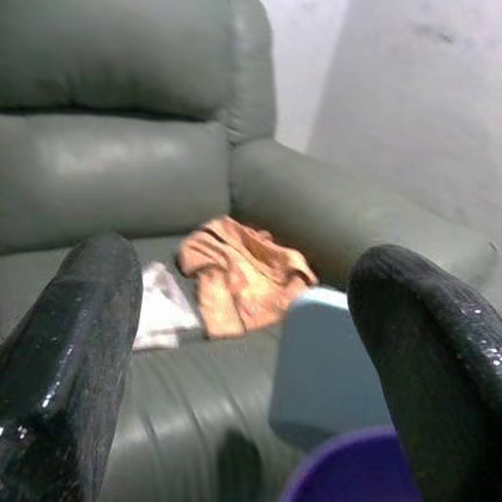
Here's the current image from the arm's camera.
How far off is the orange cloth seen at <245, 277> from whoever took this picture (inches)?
34.1 in

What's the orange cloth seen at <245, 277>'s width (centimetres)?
20.0 cm

